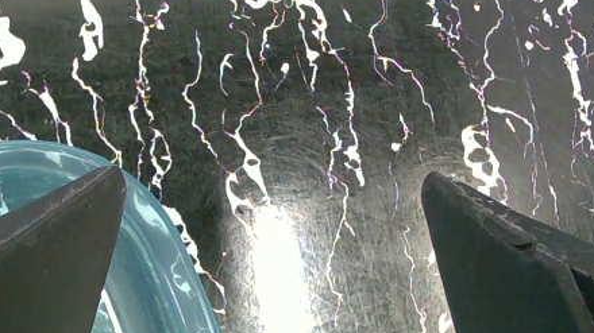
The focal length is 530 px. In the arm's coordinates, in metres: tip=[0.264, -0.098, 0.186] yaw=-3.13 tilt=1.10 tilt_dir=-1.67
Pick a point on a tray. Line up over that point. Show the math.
Tray: pixel (164, 326)
Where the gripper would land: (212, 210)
Offset right in the picture: about -0.025 m
Offset up in the picture: about -0.066 m
Picture right, in the arm's axes = (cos(yaw), sin(yaw)) = (cos(-3.13), sin(-3.13)) = (-1.000, -0.012)
Picture up, in the arm's axes = (-sin(yaw), cos(yaw)) = (0.012, -1.000)
Move = offset right * picture right + offset up * picture up = -0.025 * (-1.000, -0.012) + (-0.066) * (0.012, -1.000) = (0.024, 0.066) m
Goal = tip + move = (0.264, -0.098) + (0.024, 0.066) = (0.288, -0.032) m
Length of the move = sqrt(0.024^2 + 0.066^2) = 0.070 m
Already lined up (within 0.02 m)? 0.070 >= 0.02, so no
